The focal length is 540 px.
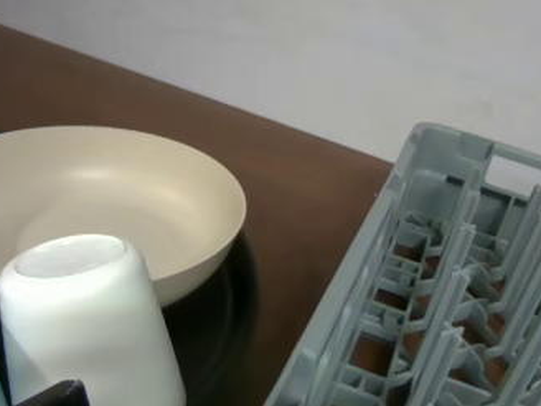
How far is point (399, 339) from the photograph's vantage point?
33.4cm

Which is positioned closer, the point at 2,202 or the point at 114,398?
the point at 114,398

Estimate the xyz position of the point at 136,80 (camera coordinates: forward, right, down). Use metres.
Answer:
(0.733, -0.172, -0.160)

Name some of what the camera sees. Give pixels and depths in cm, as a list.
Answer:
- white cup (91, 339): 22.7 cm

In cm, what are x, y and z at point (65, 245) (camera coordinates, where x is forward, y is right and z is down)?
(25.5, -9.1, 1.9)

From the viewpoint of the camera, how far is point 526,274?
390 mm

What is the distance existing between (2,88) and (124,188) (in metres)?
0.275

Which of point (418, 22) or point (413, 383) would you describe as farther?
point (418, 22)

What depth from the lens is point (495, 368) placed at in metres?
0.335

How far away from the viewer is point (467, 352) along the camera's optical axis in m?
0.325

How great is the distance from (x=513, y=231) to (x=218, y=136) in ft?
1.097

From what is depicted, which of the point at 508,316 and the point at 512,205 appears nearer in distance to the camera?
the point at 508,316

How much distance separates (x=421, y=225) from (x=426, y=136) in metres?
0.079

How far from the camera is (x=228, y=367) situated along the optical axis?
12.12 inches

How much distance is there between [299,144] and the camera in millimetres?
639

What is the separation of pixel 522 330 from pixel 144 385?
24.7cm

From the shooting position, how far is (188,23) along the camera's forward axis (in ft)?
2.291

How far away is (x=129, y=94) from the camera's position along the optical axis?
2.238 feet
